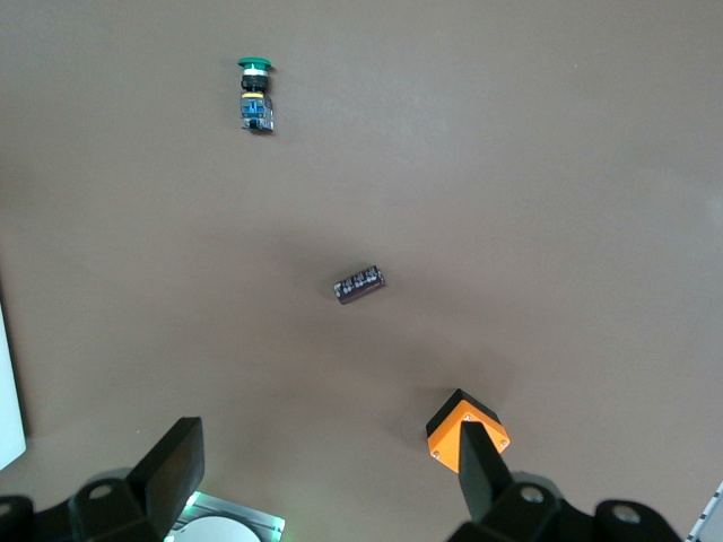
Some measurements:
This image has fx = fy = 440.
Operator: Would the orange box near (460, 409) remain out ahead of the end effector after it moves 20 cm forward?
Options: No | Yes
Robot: Yes
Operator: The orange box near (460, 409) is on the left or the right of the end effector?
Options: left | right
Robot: right
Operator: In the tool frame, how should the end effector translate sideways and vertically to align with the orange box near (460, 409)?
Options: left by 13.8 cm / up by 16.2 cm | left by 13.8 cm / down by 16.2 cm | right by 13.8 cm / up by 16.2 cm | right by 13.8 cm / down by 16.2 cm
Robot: right by 13.8 cm / down by 16.2 cm
